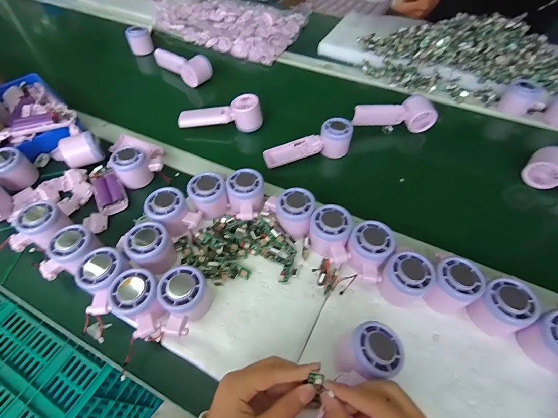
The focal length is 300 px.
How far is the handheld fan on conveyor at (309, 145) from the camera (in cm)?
57.9
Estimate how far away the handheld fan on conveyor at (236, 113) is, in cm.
62.3
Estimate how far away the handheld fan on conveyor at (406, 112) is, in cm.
61.4
